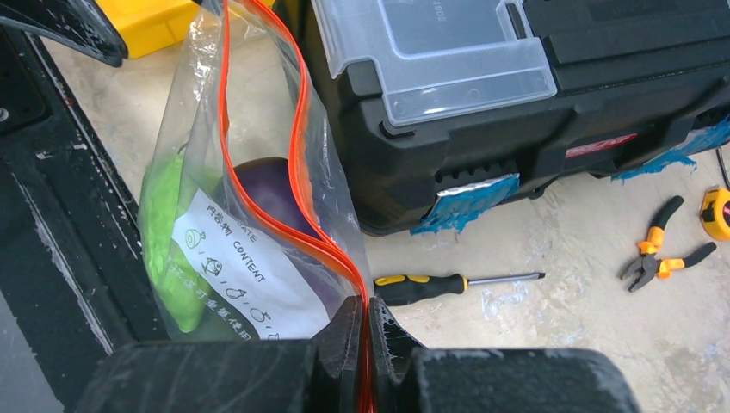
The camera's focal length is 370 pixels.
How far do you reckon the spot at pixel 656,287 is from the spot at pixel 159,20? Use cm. approx. 60.2cm
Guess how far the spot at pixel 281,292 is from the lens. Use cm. approx. 17.3cm
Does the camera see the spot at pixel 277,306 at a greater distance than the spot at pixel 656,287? no
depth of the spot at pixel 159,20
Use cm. approx. 34.0cm
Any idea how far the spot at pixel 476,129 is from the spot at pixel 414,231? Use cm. approx. 12.9cm
